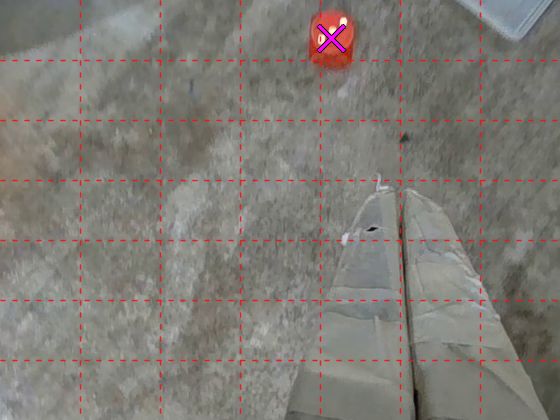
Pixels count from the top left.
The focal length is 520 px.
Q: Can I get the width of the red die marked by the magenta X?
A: 4.7 centimetres
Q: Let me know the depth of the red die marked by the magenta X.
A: 55.3 centimetres
